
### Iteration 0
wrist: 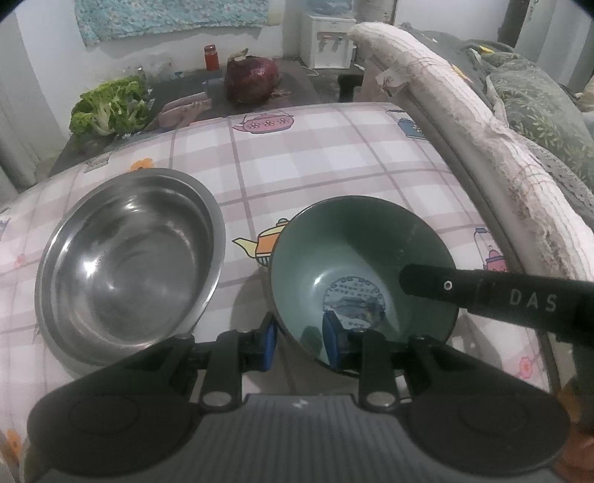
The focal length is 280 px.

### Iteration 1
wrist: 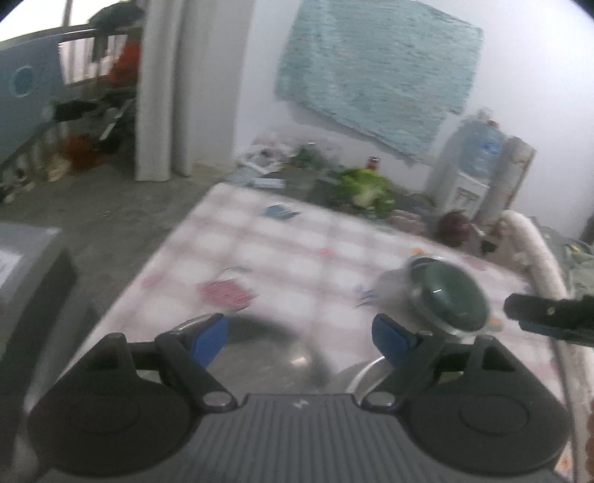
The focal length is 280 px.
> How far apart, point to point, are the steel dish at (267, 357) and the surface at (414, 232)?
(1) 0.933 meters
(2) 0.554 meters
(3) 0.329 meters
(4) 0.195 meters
(2) 0.554 meters
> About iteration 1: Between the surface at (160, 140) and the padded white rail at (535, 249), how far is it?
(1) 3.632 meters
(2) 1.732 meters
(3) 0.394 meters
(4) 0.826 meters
(2) 1.732 meters
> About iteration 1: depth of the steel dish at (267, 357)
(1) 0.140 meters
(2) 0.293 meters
(2) 0.293 meters
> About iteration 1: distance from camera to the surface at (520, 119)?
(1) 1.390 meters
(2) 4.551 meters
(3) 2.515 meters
(1) 1.390 meters
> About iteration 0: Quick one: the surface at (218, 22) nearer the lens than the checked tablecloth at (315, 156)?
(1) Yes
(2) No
(2) No
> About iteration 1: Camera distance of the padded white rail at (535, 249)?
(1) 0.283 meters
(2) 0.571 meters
(2) 0.571 meters
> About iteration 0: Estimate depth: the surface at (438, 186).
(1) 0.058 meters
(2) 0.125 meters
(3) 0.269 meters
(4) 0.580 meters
(3) 0.269 meters
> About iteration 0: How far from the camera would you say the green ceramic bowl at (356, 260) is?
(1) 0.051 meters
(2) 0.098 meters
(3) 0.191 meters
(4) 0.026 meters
(3) 0.191 meters
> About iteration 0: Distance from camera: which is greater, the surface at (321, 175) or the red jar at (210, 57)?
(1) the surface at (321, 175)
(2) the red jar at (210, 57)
(2) the red jar at (210, 57)
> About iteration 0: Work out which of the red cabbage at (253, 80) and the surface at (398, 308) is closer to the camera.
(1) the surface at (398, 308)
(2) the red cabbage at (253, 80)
(1) the surface at (398, 308)
